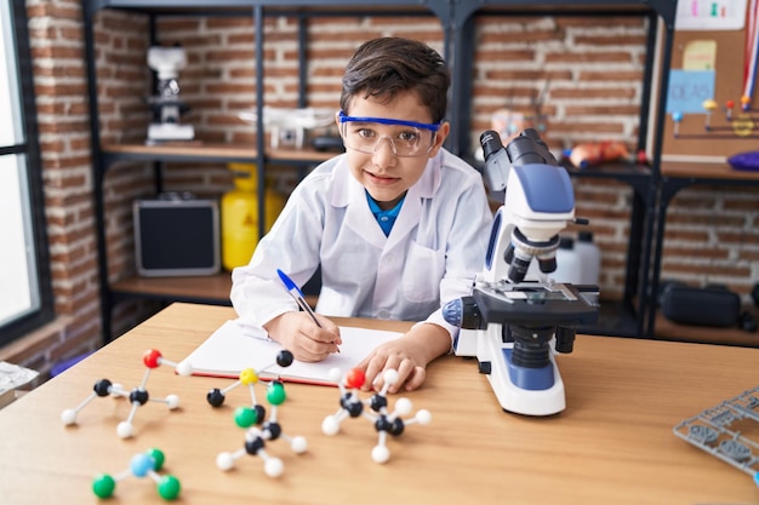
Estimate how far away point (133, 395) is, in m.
1.02
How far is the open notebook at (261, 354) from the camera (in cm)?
119.8
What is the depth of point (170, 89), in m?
2.79
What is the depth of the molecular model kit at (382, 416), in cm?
97.3
